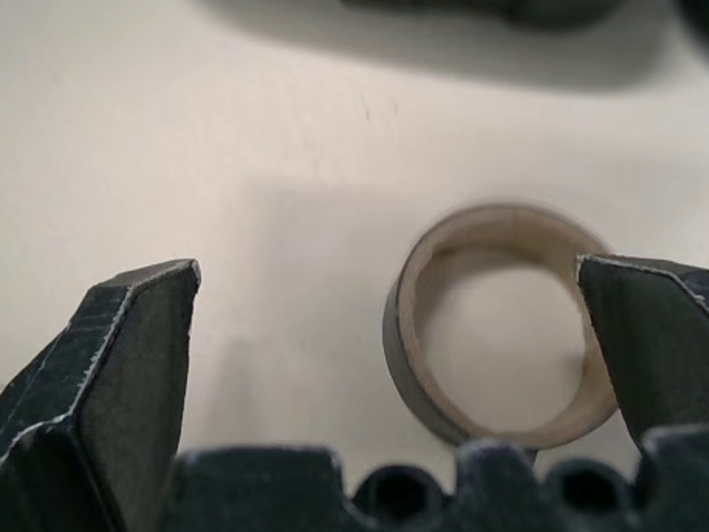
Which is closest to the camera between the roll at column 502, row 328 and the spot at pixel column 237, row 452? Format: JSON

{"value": "spot at pixel column 237, row 452"}

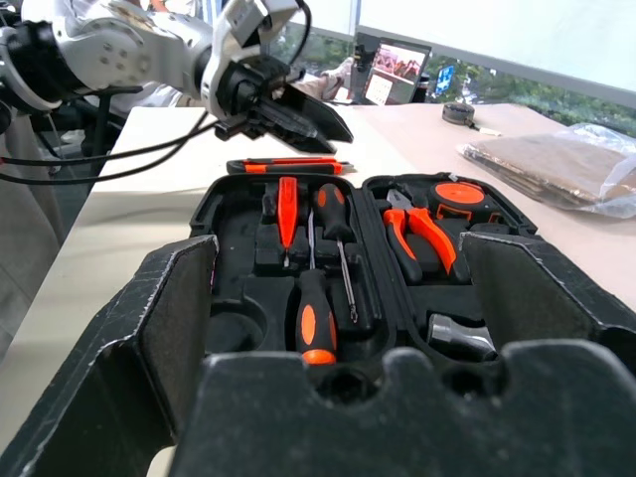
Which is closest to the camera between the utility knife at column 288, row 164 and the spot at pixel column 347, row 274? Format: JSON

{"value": "spot at pixel column 347, row 274"}

